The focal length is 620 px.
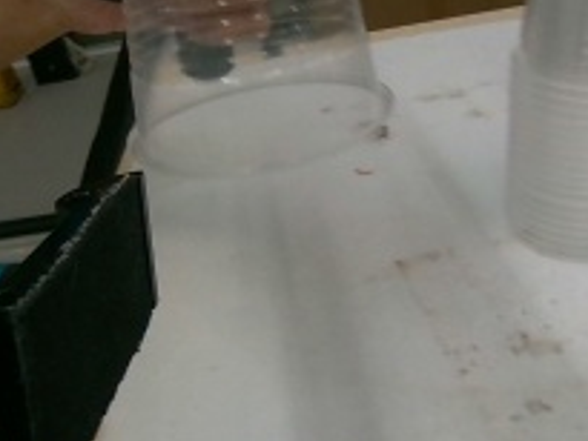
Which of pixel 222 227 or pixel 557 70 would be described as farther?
pixel 222 227

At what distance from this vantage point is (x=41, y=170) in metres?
1.630

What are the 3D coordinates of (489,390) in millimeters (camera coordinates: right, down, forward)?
(74, 64, 237)

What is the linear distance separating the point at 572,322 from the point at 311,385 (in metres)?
0.112

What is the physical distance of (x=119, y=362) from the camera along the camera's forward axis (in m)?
0.091

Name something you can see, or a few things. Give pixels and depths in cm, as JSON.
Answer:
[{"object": "held cup", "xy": [239, 7], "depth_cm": 12.0}]

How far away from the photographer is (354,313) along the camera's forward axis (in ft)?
0.925

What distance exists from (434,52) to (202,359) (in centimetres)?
36.6

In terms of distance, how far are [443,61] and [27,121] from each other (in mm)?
1710

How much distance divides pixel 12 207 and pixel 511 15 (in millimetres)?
1266

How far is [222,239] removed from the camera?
0.342 meters

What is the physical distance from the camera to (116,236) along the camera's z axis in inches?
3.57

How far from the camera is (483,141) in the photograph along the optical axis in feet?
1.291

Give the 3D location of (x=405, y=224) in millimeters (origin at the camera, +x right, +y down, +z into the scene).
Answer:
(60, 2, 331)

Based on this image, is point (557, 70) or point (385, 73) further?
point (385, 73)

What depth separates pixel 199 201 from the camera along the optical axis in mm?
376

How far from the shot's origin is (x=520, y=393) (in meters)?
0.234

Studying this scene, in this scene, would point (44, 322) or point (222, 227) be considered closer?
point (44, 322)
